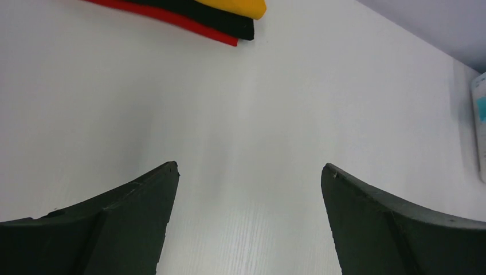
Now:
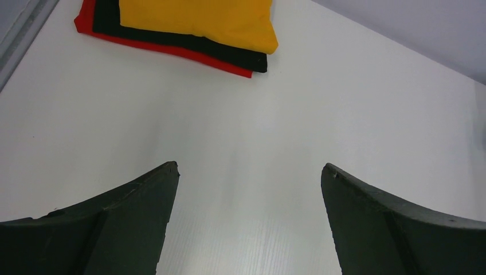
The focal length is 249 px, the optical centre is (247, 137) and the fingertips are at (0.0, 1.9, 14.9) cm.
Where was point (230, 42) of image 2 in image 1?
[215, 3]
